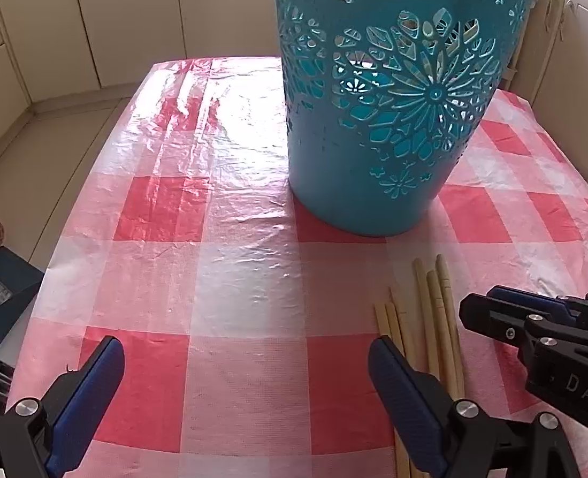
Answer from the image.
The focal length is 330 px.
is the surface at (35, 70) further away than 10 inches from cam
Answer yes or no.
yes

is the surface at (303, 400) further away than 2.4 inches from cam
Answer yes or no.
yes

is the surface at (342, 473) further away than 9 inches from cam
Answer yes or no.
no

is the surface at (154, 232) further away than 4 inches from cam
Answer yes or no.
yes

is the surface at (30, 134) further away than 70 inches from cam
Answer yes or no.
no

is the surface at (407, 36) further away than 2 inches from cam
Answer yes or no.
yes

